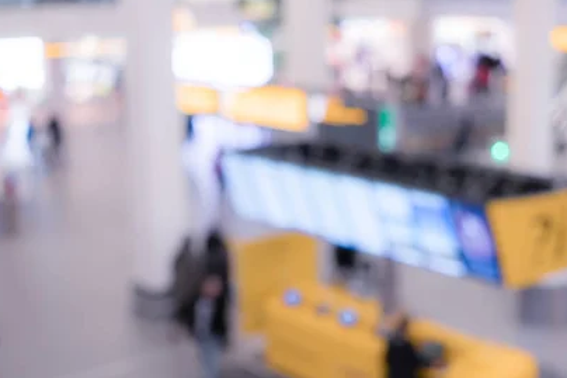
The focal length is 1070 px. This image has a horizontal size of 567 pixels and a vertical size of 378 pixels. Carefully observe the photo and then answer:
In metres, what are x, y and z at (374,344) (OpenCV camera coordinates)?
(0.84, 1.45, 9.90)

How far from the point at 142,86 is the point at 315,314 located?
376 centimetres

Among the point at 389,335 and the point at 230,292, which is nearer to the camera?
the point at 389,335

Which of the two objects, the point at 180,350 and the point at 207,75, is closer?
the point at 180,350

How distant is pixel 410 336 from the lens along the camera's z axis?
32.4 ft

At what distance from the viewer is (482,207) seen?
918 centimetres

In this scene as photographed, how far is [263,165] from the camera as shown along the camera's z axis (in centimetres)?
1156

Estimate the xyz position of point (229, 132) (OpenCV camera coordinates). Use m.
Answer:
(-1.34, -1.40, 26.74)

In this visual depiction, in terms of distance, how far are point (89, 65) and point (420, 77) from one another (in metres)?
14.7

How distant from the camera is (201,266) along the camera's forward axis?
1131 cm

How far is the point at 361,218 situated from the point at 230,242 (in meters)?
2.01

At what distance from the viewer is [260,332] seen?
12.2m

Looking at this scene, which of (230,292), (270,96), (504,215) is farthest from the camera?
(270,96)

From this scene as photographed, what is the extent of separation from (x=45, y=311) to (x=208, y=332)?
12.7ft

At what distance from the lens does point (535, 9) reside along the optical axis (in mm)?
12707

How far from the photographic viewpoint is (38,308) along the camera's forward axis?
13.7 metres

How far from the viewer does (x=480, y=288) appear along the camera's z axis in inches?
566

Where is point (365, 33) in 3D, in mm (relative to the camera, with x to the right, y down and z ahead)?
(2781, -5274, 36211)

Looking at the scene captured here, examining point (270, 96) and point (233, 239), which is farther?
point (270, 96)

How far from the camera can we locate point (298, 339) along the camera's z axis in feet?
35.3

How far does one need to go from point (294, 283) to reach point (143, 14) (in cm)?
358

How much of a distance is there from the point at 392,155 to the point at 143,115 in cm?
308

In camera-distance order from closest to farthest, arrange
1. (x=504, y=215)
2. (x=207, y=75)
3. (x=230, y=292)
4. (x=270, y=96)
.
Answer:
1. (x=504, y=215)
2. (x=230, y=292)
3. (x=270, y=96)
4. (x=207, y=75)
